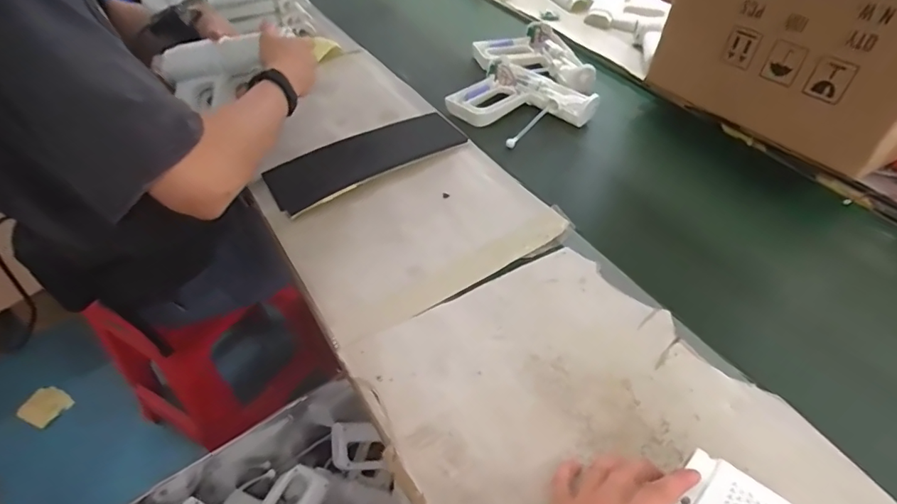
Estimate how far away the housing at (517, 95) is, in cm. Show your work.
Endpoints: (445, 104), (599, 97)
Real size ≈ 27.1 cm
Apparent size = √((599 − 445)² + (104 − 97)²) = 154 px
Focal length ≈ 480 px
Depth = focal length × real size ÷ apparent size = 480 × 27.1 ÷ 154 = 84.5 cm
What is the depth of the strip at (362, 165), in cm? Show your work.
Endpoints: (273, 197), (448, 120)
Real size ≈ 29.7 cm
Apparent size = √((448 − 273)² + (197 − 120)²) = 191 px
Depth = focal length × real size ÷ apparent size = 480 × 29.7 ÷ 191 = 74.6 cm
